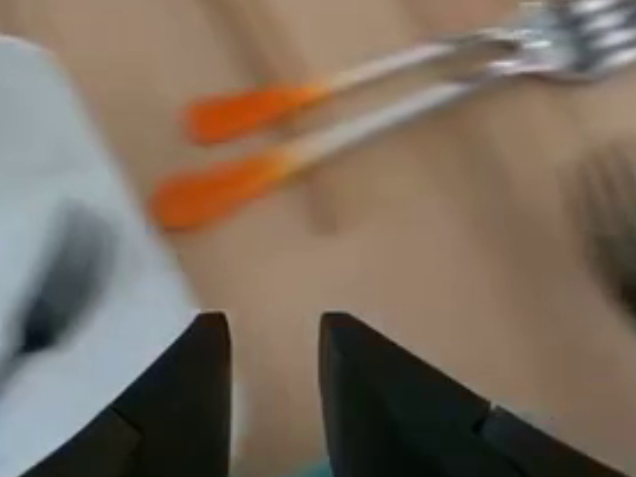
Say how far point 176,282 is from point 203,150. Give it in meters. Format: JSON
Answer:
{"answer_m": 0.050}
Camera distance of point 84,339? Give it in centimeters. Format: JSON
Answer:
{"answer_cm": 25.4}
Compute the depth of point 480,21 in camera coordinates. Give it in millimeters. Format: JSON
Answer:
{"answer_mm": 274}
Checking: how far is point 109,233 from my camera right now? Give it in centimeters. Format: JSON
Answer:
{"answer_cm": 26.3}
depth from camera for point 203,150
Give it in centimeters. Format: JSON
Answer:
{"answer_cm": 27.1}
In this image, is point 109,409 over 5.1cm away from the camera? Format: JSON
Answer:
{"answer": true}
